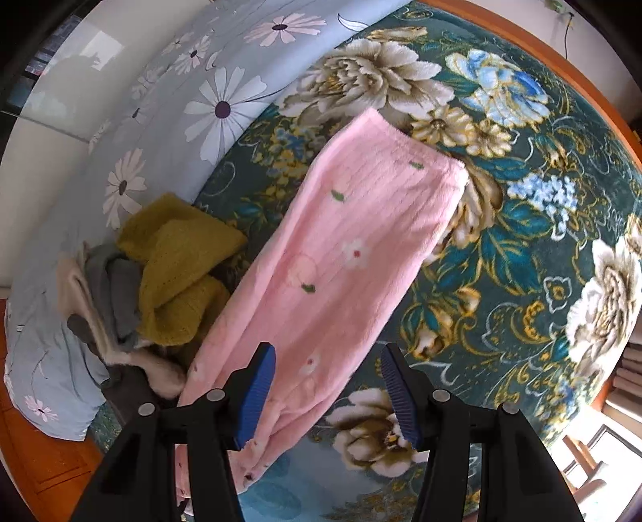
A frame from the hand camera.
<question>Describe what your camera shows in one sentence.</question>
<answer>A black gripper with blue-tipped jaws reaches toward a pink fleece garment lying on dark teal floral bedding, with a small pile of mustard, grey and beige clothing and a pale blue daisy-print cloth to the left.</answer>
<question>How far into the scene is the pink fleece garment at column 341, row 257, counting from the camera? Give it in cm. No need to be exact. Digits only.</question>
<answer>28</answer>
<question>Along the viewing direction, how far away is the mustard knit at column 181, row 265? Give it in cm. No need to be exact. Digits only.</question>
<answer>27</answer>
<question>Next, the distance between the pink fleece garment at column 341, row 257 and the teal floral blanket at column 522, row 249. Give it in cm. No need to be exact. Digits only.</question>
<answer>23</answer>
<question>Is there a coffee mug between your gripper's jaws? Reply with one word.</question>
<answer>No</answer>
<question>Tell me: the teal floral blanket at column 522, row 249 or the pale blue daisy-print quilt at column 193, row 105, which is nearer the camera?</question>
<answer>teal floral blanket</answer>
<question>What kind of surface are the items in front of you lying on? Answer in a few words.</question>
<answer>Flower-patterned bedding</answer>
